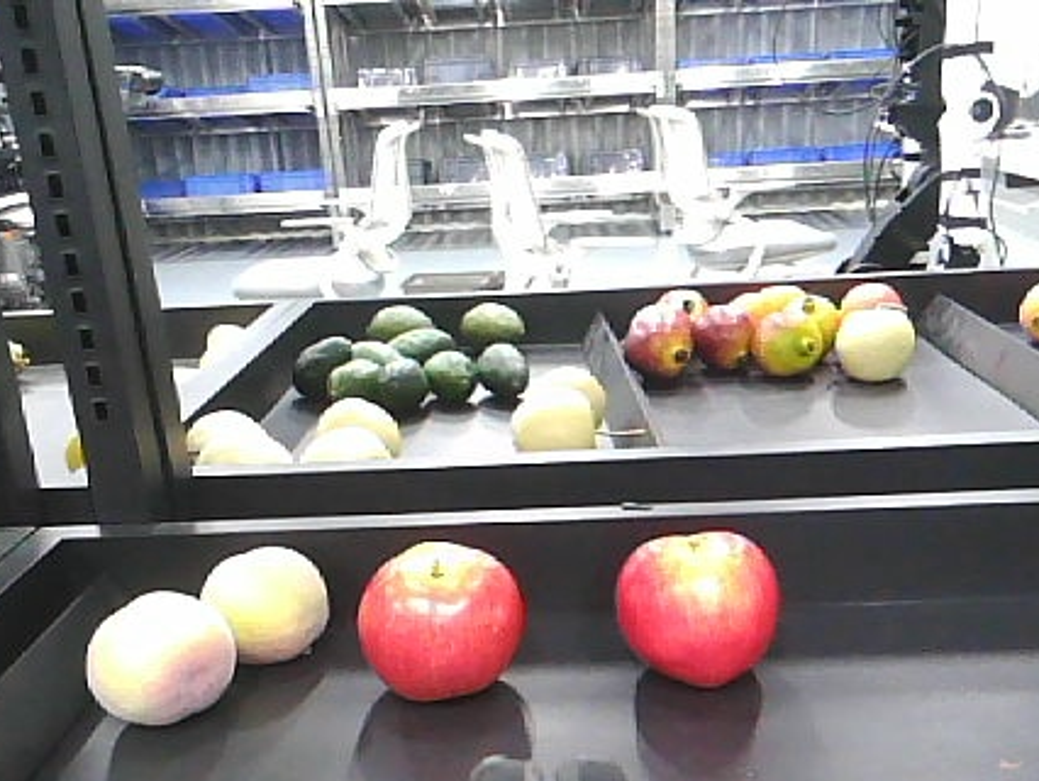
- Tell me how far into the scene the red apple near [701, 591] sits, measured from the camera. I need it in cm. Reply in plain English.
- Somewhere near 69 cm.
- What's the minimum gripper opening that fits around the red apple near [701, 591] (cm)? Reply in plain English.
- Probably around 9 cm.
